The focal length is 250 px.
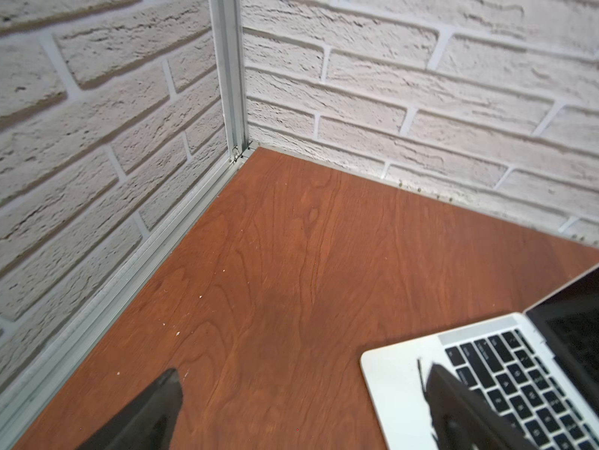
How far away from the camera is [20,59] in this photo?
7.57 inches

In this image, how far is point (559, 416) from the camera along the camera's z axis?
0.225 metres

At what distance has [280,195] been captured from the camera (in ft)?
1.331

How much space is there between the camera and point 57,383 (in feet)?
0.798

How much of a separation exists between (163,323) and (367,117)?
0.392m

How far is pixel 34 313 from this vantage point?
0.826 feet

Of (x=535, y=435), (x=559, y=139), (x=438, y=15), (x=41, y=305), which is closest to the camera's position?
(x=535, y=435)

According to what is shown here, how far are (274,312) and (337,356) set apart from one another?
0.079 m

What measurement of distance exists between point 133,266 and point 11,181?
15.5cm

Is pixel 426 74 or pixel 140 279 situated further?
pixel 426 74

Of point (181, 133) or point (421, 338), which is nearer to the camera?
point (421, 338)

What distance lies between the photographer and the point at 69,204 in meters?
0.254

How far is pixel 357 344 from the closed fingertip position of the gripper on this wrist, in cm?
18.9

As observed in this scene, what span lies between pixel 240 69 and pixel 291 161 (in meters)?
0.160

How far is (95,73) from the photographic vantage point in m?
0.242

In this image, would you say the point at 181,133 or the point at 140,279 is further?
the point at 181,133

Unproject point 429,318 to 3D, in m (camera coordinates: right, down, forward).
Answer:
(0.151, 0.102, 0.286)

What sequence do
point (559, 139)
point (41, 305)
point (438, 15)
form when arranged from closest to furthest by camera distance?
point (41, 305) → point (438, 15) → point (559, 139)

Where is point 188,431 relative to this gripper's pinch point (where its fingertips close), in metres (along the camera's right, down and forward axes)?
(-0.095, 0.108, 0.114)

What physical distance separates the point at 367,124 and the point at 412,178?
0.125 metres

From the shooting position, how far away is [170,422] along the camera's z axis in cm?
8.6

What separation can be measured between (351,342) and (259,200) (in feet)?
0.764

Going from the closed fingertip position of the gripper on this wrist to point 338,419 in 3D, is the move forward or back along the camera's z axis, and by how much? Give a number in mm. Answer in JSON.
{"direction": "forward", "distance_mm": 125}

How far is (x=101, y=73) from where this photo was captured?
24.7cm

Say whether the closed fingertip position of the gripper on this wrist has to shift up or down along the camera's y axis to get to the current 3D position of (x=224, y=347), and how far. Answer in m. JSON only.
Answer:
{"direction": "down", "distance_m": 0.062}

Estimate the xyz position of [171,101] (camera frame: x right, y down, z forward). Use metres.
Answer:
(-0.167, -0.151, 0.337)

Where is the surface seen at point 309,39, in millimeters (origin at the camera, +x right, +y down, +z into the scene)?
(16, -252, 372)
